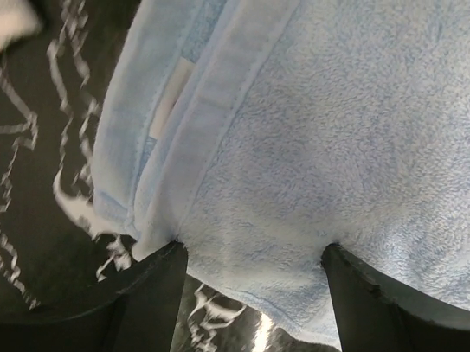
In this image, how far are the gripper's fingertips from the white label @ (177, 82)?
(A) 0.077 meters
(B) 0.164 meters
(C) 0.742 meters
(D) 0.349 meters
(A)
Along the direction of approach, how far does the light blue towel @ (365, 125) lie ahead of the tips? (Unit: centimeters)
2.3 centimeters
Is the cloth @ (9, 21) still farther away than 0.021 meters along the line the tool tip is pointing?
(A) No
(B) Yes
(B)
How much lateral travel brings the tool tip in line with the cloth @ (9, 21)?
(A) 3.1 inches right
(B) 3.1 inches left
(B)
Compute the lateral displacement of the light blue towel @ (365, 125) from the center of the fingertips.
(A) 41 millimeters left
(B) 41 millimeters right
(B)
